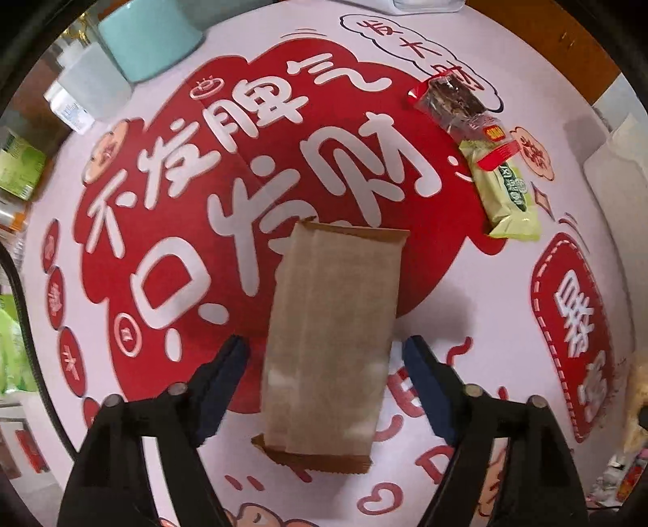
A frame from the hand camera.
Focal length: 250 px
**Question:** Which way should the camera pan to push the green packet at pixel (506, 190) further from the centre of the view, right or left?
1) right
2) left
**Answer:** 2

**Question:** Shifting the green packet at pixel (506, 190) which way, right or left in the camera view, would widen the horizontal gap between it and the tan paper-wrapped snack bar?
1) left
2) right
**Answer:** 2

**Question:** Sorting the green packet at pixel (506, 190) and the tan paper-wrapped snack bar by pixel row counted from the top, largest first, which ends up first in the list: the tan paper-wrapped snack bar or the green packet at pixel (506, 190)?
1) the tan paper-wrapped snack bar
2) the green packet
**Answer:** 1

**Question:** If objects in the photo were listed from top to bottom, which of the tan paper-wrapped snack bar or the green packet at pixel (506, 190) would come earlier?
1) the green packet
2) the tan paper-wrapped snack bar
**Answer:** 1

